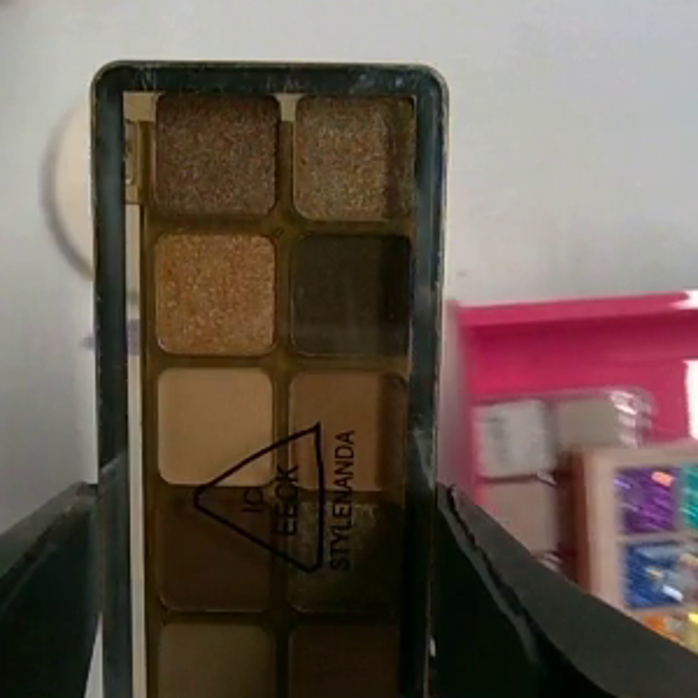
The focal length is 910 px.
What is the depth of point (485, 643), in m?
0.106
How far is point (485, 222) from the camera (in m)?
0.370
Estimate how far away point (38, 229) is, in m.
0.329
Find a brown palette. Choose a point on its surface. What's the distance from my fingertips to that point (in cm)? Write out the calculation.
Where the fingertips would meet: pixel (269, 508), depth ≈ 14.9 cm
Brown palette: pixel (273, 636), depth ≈ 13.8 cm
Forward = object depth - fingertip depth = 13.8 - 14.9 = -1.1 cm
Right of the fingertips ≈ 0.1 cm
Down from the fingertips ≈ 1.8 cm
Total distance = sqrt(forward^2 + right^2 + down^2) = sqrt((-1.1)^2 + 0.1^2 + 1.8^2) = 2.1 cm
